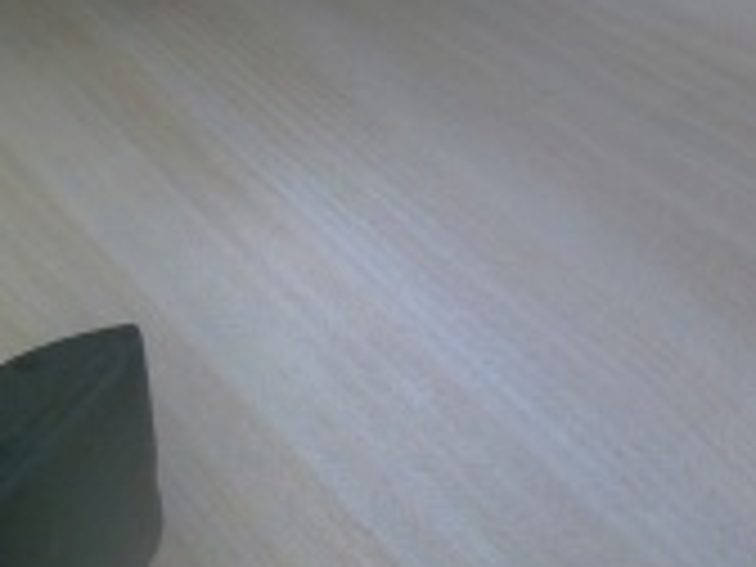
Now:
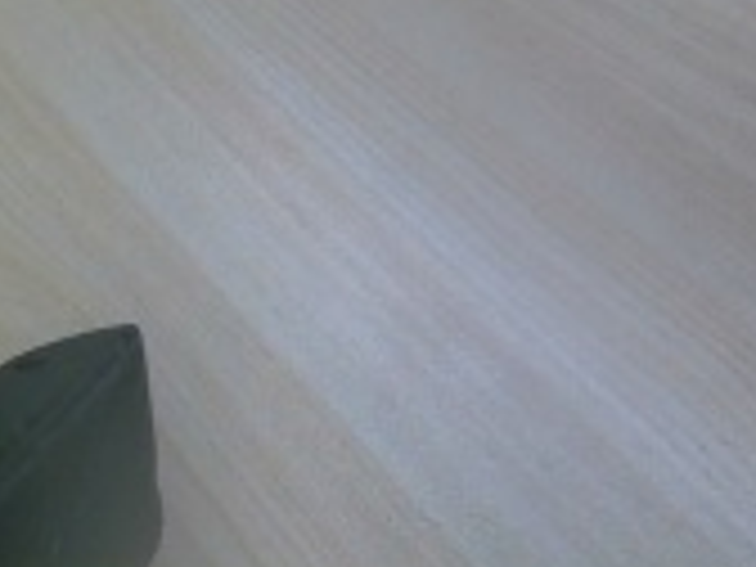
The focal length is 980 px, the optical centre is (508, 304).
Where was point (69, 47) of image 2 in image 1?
[26, 96]
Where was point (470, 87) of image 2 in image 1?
[403, 123]
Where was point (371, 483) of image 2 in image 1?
[310, 497]
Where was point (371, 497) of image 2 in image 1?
[310, 510]
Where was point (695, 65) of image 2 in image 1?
[612, 96]
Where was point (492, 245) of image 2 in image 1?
[423, 270]
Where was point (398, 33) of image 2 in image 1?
[335, 74]
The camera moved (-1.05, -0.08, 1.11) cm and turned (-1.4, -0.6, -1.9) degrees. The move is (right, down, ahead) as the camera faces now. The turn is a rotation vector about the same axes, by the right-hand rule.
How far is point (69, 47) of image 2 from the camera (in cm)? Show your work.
Match in image 1: (26, 96)
Lens distortion: small
With the camera's turn undone = (26, 96) rotated by (1.4, 0.6, 1.9) degrees = (44, 56)
Disparity in x = 44 - 69 = -25 px
Pixels from centre = 44 - 508 = -464 px
Depth = (focal length * move right - pixels from centre * move ahead) / disparity = (980 * (-1.05) - (-464) * 1.11) / (-25) = (-1029 - (-515.04)) / (-25) = -513.96 / (-25) = 20.6 cm
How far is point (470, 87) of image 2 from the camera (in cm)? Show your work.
Match in image 1: (403, 123)
Lens distortion: small
With the camera's turn undone = (403, 123) rotated by (1.4, 0.6, 1.9) degrees = (419, 95)
Disparity in x = 419 - 470 = -51 px
Pixels from centre = 419 - 508 = -89 px
Depth = (focal length * move right - pixels from centre * move ahead) / disparity = (980 * (-1.05) - (-89) * 1.11) / (-51) = (-1029 - (-98.79)) / (-51) = -930.21 / (-51) = 18.2 cm
